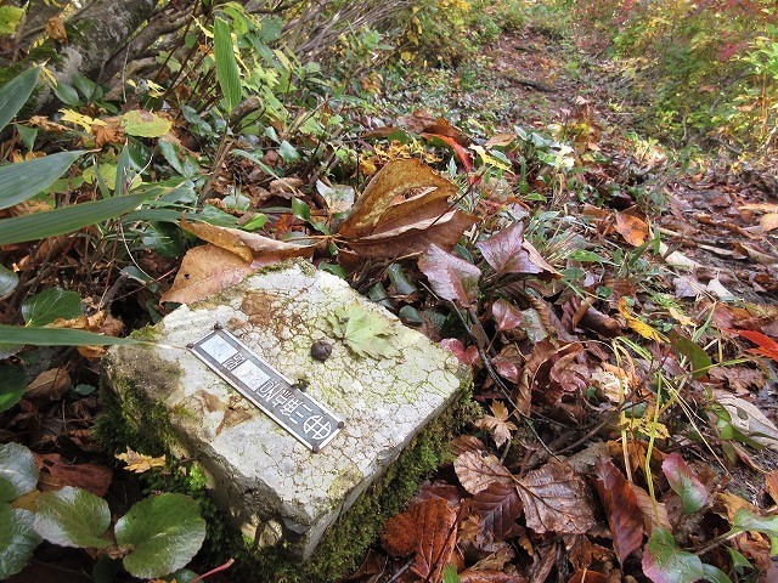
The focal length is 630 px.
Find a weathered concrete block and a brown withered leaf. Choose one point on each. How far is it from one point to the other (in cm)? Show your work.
Weathered concrete block: at (257, 440), depth: about 33.8 cm
Brown withered leaf: at (404, 213), depth: about 49.2 cm
Offset in the image plane: about 16.3 cm
Depth offset = 49.2 - 33.8 = 15.4 cm
Distance = sqrt(offset in the image plane^2 + depth offset^2) = sqrt(16.3^2 + 15.4^2) = 22.4 cm
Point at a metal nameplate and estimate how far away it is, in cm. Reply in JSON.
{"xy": [268, 389], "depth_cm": 36.0}
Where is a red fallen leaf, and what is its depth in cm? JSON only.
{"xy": [619, 508], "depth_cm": 39.4}
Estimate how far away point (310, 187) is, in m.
0.607
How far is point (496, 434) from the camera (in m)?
0.424
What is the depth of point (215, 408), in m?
0.347
